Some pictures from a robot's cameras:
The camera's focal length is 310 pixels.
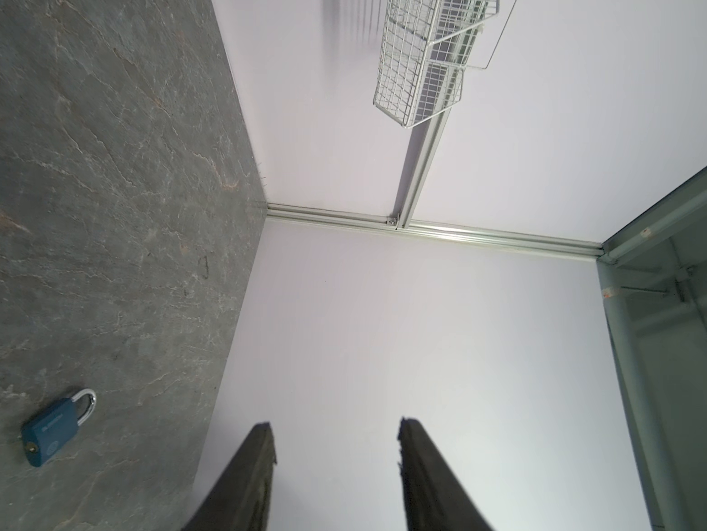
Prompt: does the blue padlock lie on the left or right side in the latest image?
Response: Left.

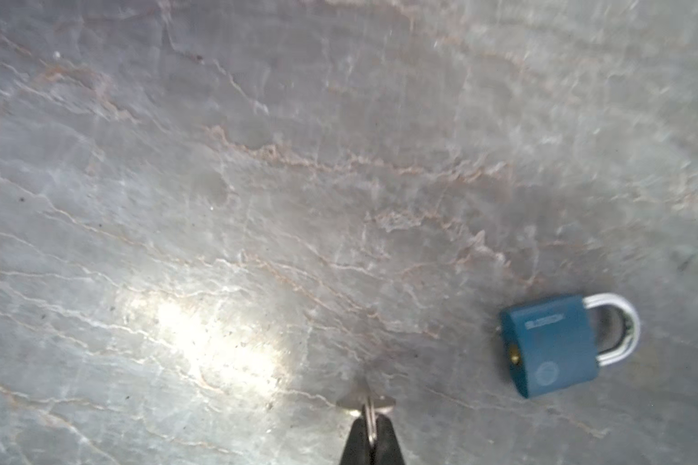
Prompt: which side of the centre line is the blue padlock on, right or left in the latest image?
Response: Right.

